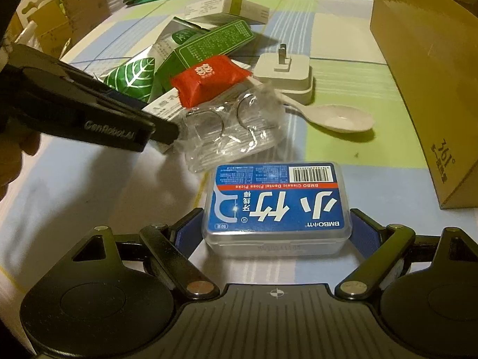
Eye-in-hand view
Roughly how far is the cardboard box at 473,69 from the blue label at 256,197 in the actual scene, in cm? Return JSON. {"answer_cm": 16}
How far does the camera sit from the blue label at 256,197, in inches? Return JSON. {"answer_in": 5}
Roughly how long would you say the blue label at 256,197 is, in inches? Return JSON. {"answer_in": 3}
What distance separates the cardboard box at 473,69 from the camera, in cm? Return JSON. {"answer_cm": 13}
